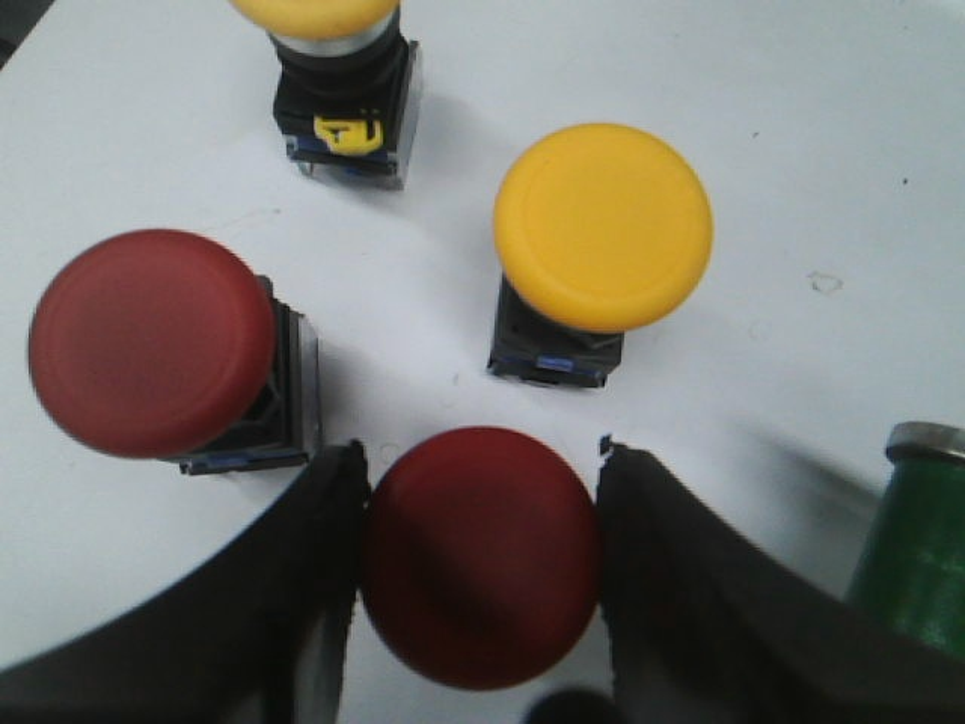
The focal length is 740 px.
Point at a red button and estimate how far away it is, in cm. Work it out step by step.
Position in the image: (480, 554)
Opposite edges: (480, 427), (480, 690)
Size in pixels = 690 − 427 = 263 px
True size ≈ 3.9 cm
Distance from the camera = focal length × true size / size in pixels = 740 × 3.9 / 263 = 11.0 cm
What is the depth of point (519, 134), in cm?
21.3
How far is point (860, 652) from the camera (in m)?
0.066
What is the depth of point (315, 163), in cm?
19.2
